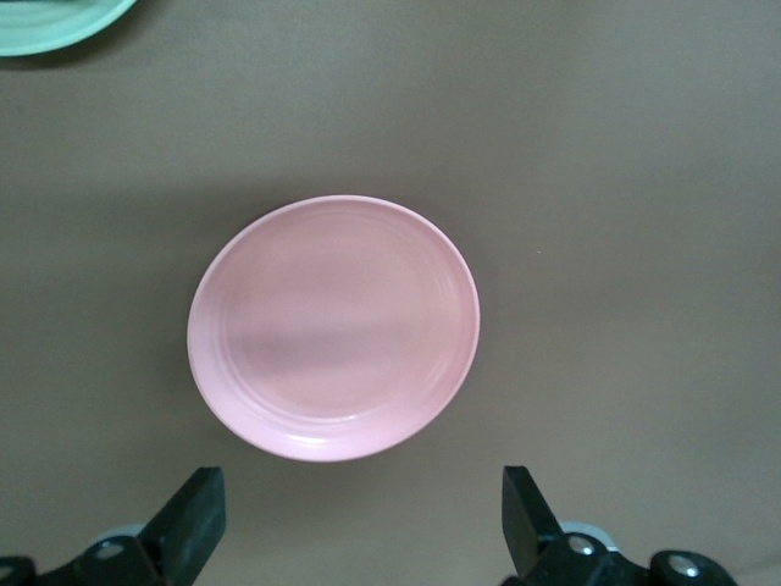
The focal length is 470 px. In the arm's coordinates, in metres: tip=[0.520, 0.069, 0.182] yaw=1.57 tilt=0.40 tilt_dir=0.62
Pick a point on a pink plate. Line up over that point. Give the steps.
Pink plate: at (332, 327)
Where the gripper would land: (315, 287)
Gap right in the image: about 0.009 m
Gap up in the image: about -0.032 m
Image right, in the arm's axes = (cos(yaw), sin(yaw)) = (cos(1.57), sin(1.57)) = (0.001, 1.000)
Image up, in the arm's axes = (-sin(yaw), cos(yaw)) = (-1.000, 0.001)
Move = gap right * image right + gap up * image up = 0.009 * (0.001, 1.000) + (-0.032) * (-1.000, 0.001) = (0.032, 0.009) m
New position = tip + move = (0.520, 0.069) + (0.032, 0.009) = (0.552, 0.078) m
Distance to move = sqrt(0.032^2 + 0.009^2) = 0.033 m
Lined up before the move (within 0.02 m)? 0.033 >= 0.02, so no
